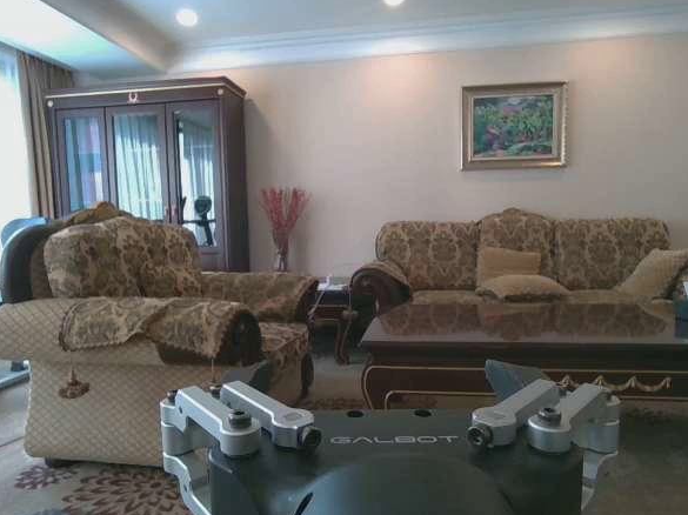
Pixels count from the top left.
> Order the point at (435, 155) and the point at (57, 487) by distance to the camera: which is closest?
the point at (57, 487)
> Order the point at (138, 307) and the point at (589, 166) by distance to the camera: which is closest?
the point at (138, 307)
> Order the point at (33, 302) and the point at (492, 139) by distance to the camera: which is closest?
the point at (33, 302)
> Range to the point at (523, 113)? (Unit: cm) Roughly is fine. Spell it out.
three hundred sixty-eight centimetres
